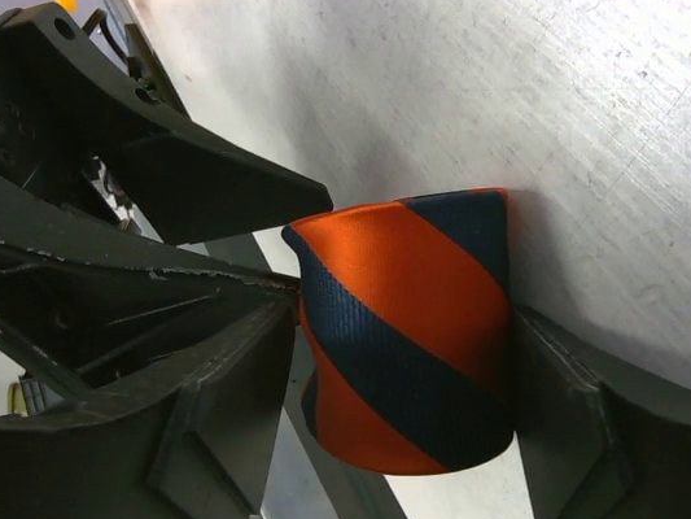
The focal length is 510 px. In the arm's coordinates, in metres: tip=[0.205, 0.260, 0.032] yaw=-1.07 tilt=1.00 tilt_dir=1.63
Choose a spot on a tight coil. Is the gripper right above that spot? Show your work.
Tight coil: at (406, 312)
Going straight down, the gripper lands at: (467, 272)
Offset right in the image ≈ 0.024 m (measured parallel to the ground, though from here the point appears left of the landing spot)
Offset up in the image ≈ 0.017 m (measured parallel to the ground, though from here the point appears below the landing spot)
Image right, in the arm's axes = (cos(yaw), sin(yaw)) = (cos(-1.07), sin(-1.07)) = (0.480, -0.877)
Image up, in the arm's axes = (-sin(yaw), cos(yaw)) = (0.877, 0.480)
Move = offset right × image right + offset up × image up = 0.024 × (0.480, -0.877) + 0.017 × (0.877, 0.480) = (0.026, -0.013) m
Target = tip + move = (0.205, 0.260) + (0.026, -0.013) = (0.231, 0.247) m
Distance to move = √(0.026² + (-0.013)²) = 0.029 m
Lined up (within 0.02 m)? 0.029 ≥ 0.02, so no
